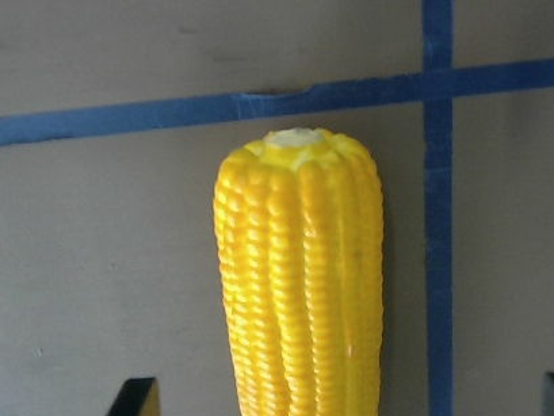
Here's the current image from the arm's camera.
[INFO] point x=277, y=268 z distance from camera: 7.1 in
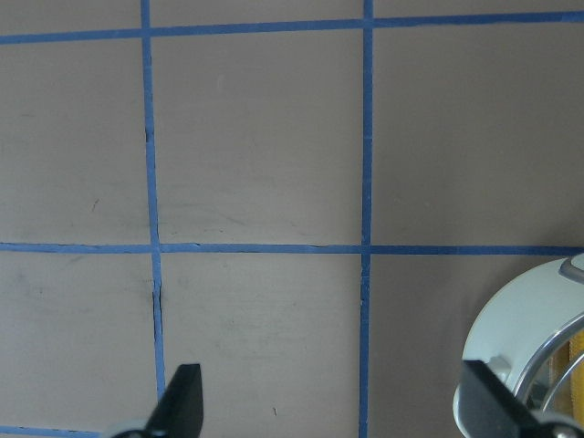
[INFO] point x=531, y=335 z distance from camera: 13.4 in
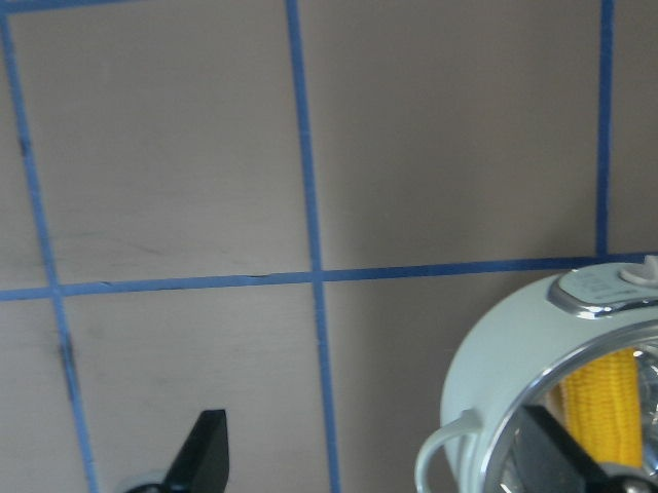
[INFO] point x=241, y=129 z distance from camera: 15.2 in
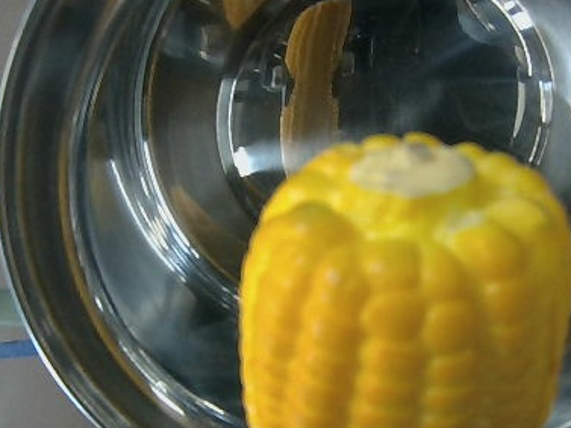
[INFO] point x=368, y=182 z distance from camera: 3.9 in
